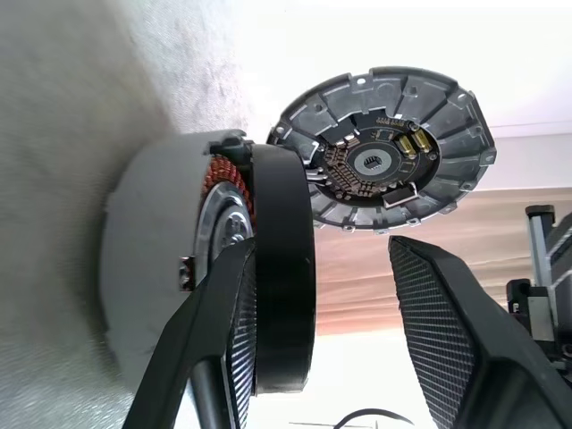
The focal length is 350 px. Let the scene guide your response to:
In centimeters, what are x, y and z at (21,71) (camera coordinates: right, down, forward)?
(-6.5, -3.6, 8.5)

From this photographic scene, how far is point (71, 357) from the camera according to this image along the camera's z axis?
0.327ft

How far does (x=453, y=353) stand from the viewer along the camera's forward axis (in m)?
0.066

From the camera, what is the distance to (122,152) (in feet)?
0.408

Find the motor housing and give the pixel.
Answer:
[169,268]

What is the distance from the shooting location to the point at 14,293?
0.083 m

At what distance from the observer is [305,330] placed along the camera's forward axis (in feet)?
0.326

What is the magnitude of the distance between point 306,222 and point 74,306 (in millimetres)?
72

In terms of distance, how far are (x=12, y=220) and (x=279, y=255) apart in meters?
0.066

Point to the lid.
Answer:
[384, 151]

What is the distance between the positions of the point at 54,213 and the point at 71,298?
0.081 feet

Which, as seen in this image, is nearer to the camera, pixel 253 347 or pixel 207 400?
pixel 207 400

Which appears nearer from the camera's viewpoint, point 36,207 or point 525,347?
point 525,347

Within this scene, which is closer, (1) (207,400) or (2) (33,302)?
(1) (207,400)

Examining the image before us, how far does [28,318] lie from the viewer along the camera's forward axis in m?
0.087

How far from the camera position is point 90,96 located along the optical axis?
0.111 meters

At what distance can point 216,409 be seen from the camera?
6.3 cm

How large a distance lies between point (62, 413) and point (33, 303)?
0.109 feet

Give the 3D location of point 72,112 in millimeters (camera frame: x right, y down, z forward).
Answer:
(-64, -31, 104)
